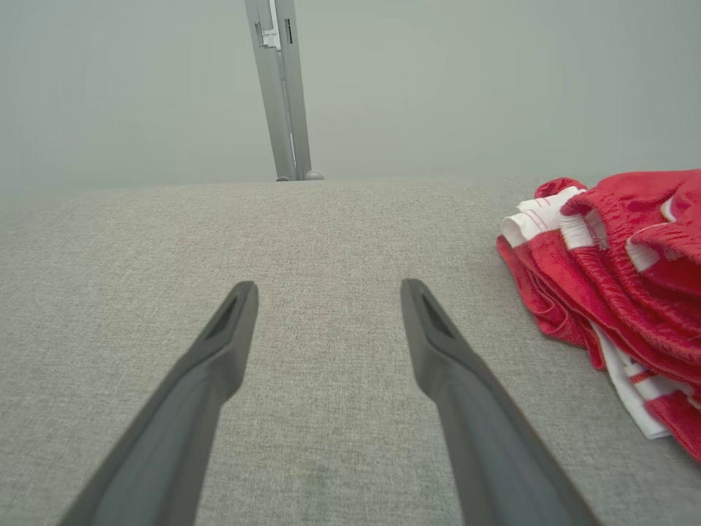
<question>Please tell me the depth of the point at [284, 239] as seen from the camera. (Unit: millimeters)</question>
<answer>294 mm</answer>
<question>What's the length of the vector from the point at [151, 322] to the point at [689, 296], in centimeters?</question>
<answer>29.7 cm</answer>
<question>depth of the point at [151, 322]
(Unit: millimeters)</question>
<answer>224 mm</answer>
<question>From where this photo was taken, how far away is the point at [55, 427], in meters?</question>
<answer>0.171 m</answer>
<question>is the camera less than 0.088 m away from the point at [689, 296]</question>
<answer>no</answer>
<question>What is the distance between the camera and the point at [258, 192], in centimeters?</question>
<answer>38.8 cm</answer>
